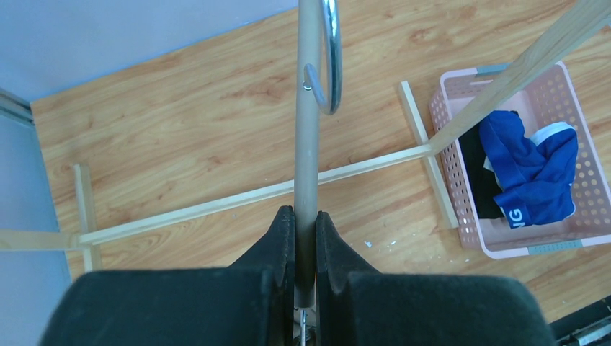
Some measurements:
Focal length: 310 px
Query: what is distance of the surface at (540, 91) to the camera
Result: around 21.5 inches
Query: Point to a pink basket, then give the depth in inches. Write "n/a" for anything that's not in the picture.
Result: (450, 151), 19.9 inches
Query: closer one? the surface at (569, 305) / the surface at (311, 240)
Result: the surface at (311, 240)
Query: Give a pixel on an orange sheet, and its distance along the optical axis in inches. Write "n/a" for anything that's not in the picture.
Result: n/a
